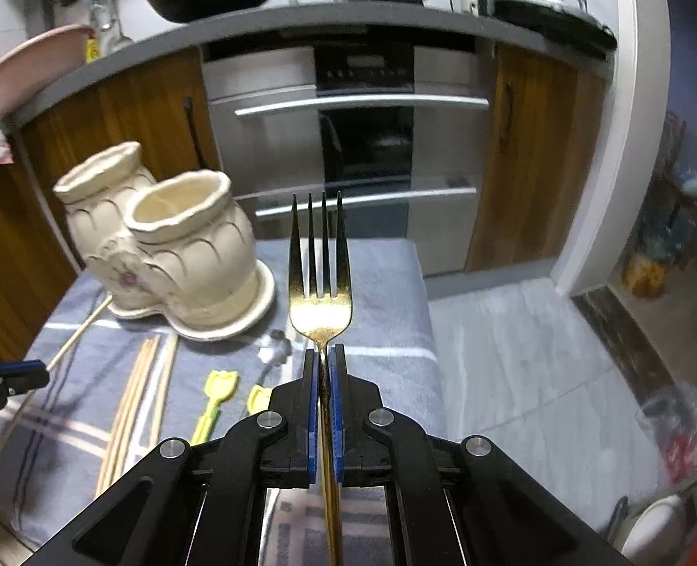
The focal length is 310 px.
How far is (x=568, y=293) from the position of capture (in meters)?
0.930

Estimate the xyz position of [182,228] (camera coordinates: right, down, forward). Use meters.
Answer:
(-0.099, -0.033, 0.169)

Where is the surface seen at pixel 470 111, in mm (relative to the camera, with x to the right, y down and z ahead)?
(268, -365, 566)

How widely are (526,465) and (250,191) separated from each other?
34.58 inches

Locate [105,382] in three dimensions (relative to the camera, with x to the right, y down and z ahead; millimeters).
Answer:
(-212, 89, 204)

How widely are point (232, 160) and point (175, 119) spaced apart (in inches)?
5.73

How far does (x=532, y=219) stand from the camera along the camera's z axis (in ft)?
2.659

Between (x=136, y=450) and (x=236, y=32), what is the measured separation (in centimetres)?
57.3

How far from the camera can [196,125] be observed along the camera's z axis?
478 millimetres

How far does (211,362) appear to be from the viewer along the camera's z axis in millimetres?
228

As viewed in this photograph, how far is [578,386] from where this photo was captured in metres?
0.689

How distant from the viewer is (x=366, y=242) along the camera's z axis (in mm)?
333

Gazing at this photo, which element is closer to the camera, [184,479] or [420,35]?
[184,479]

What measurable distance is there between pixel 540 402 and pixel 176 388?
830 mm

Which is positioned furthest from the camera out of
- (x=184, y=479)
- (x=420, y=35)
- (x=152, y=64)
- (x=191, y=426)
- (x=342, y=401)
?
(x=420, y=35)

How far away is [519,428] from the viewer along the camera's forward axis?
63.3 cm

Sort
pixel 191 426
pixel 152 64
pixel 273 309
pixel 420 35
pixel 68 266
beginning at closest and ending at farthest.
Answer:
pixel 191 426 → pixel 273 309 → pixel 152 64 → pixel 420 35 → pixel 68 266

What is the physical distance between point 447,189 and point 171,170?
0.588 metres

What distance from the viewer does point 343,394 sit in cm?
8.7

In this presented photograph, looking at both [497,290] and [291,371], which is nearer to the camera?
[291,371]

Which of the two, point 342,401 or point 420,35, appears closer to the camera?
point 342,401

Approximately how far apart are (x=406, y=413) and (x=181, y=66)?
23.91 inches

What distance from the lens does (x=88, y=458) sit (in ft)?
0.492
